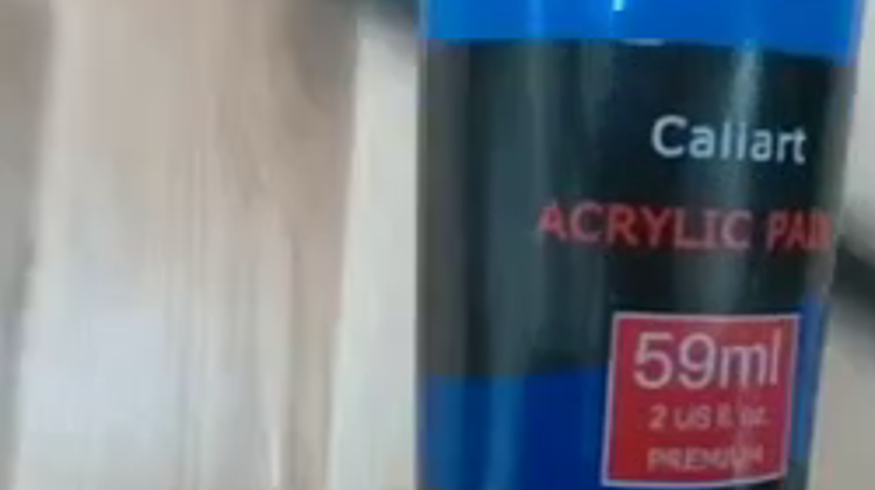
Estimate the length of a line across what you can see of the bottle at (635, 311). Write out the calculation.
Real span ≈ 3.0 cm
Edge pixels: (422, 308), (824, 314)
Span in pixels = √((824 − 422)² + (314 − 308)²) = 402 px
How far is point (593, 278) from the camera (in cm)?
7.9
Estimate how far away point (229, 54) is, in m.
0.16
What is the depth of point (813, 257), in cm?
8.4
